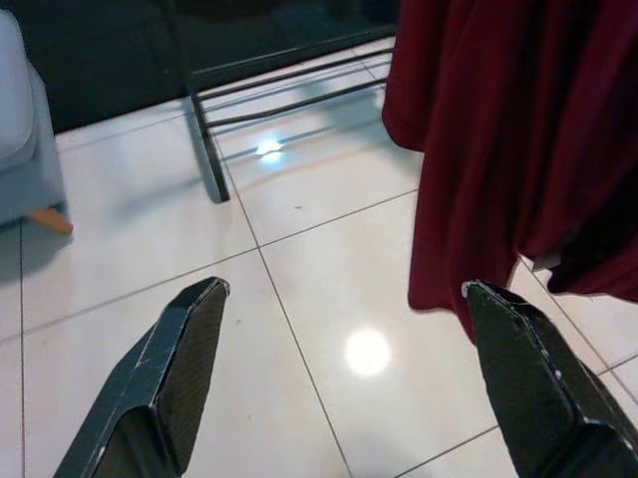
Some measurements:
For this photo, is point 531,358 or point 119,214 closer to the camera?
point 531,358
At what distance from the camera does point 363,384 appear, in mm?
800 mm
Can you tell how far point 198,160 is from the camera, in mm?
1113 mm
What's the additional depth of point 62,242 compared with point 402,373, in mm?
162 mm
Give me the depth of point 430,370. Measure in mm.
814 mm
